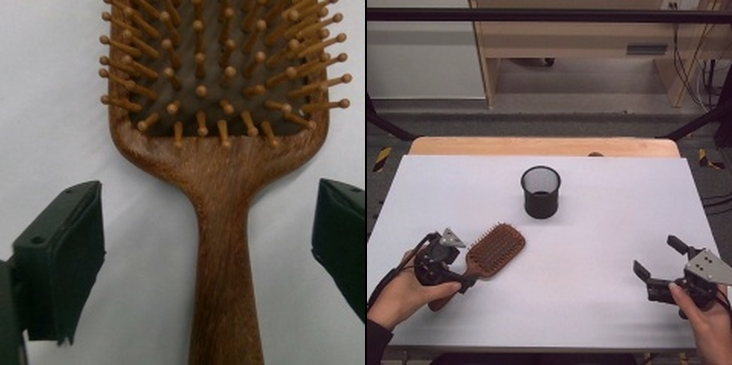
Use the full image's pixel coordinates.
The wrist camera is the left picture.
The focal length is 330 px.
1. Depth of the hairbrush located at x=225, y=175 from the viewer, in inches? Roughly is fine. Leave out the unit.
5
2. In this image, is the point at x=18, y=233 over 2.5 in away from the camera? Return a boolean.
true
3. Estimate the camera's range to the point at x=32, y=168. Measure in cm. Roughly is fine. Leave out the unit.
13
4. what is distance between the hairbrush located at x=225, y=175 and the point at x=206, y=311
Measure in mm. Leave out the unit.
45
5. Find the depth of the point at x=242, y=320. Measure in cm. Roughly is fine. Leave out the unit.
10
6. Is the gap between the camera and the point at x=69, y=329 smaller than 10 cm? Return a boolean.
true
